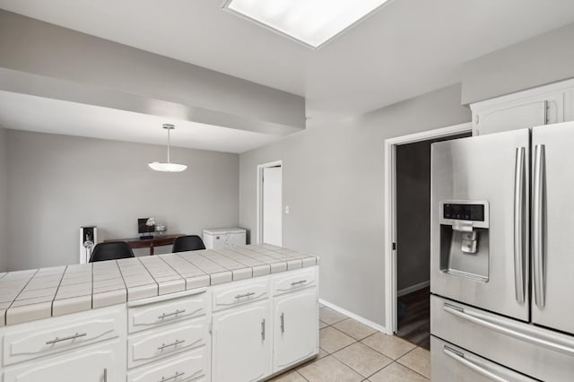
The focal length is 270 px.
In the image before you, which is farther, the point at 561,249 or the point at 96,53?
the point at 96,53

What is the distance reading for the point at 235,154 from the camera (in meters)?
6.01

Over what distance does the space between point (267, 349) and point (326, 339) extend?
3.19 ft

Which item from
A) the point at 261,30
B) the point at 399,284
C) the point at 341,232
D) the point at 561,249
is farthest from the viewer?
the point at 399,284

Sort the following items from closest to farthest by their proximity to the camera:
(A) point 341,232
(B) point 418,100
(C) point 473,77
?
(C) point 473,77 < (B) point 418,100 < (A) point 341,232

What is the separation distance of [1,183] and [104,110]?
6.94 ft

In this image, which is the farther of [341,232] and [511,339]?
[341,232]

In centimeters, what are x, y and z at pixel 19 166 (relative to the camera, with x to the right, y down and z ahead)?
(-395, -36, 395)

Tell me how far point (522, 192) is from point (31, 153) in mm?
5737

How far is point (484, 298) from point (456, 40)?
5.17 ft

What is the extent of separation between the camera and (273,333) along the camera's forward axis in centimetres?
208

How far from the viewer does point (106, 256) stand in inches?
99.2

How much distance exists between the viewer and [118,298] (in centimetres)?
148

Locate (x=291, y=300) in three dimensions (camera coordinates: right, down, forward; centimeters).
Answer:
(3, 89, 217)

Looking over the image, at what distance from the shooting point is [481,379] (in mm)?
1521

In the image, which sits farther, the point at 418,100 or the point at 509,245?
the point at 418,100

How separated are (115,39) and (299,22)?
3.91 ft

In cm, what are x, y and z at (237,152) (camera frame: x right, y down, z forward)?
(-110, -85, 594)

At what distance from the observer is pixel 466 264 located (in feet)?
5.52

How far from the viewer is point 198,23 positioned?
1.55 metres

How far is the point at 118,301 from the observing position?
1.48 metres

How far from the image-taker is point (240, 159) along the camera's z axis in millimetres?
6016

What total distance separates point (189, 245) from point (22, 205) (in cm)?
301
